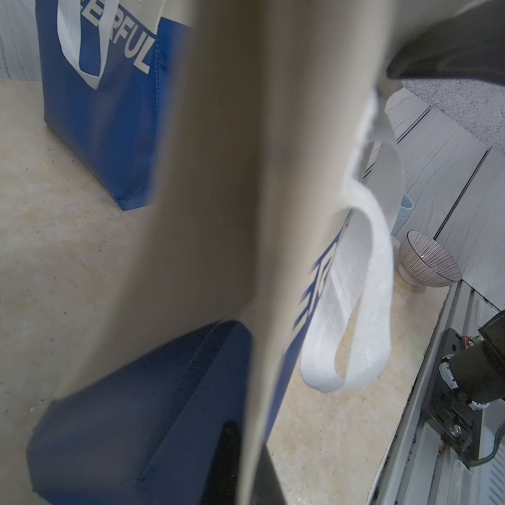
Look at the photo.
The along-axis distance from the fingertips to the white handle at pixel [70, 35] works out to 28 cm.
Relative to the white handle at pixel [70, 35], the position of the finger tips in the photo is lower.
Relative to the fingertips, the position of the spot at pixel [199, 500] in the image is lower.
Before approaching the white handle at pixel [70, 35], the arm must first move 16 cm to the left and 15 cm up.
